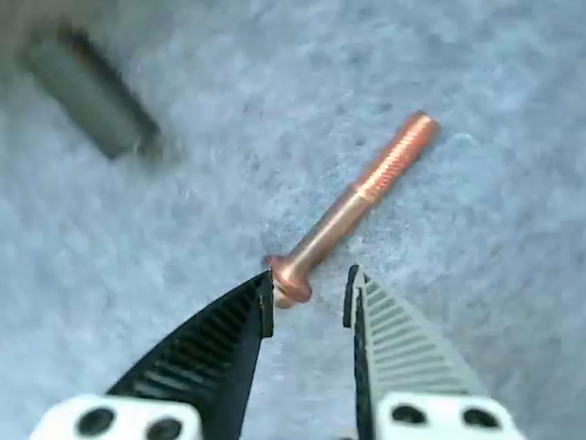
The spot at pixel column 400, row 405 — depth (m)? Answer in a sentence.
Answer:
Along the camera's viewing axis, the spot at pixel column 400, row 405 is 0.075 m out.
Estimate the distance from the camera to the spot at pixel column 560, row 137. Measure in m. Answer in a sentence.
Answer:
From where the picture was taken, the spot at pixel column 560, row 137 is about 0.121 m away.
From where the camera stands, is the spot at pixel column 546, row 345 or the spot at pixel column 485, row 154 closer? Answer in a sentence.
Answer:
Looking at the spot at pixel column 546, row 345 and the spot at pixel column 485, row 154, the camera sits closer to the spot at pixel column 485, row 154.
Please compare the spot at pixel column 96, row 124 and the spot at pixel column 72, row 212 and say which is nearer to the camera. Answer in a sentence.
Answer:
When the spot at pixel column 96, row 124 and the spot at pixel column 72, row 212 are compared by distance to the camera, the closer is the spot at pixel column 96, row 124.
The spot at pixel column 357, row 106 — depth (m)? Answer in a sentence.
Answer:
The camera is separated from the spot at pixel column 357, row 106 by 0.119 m.
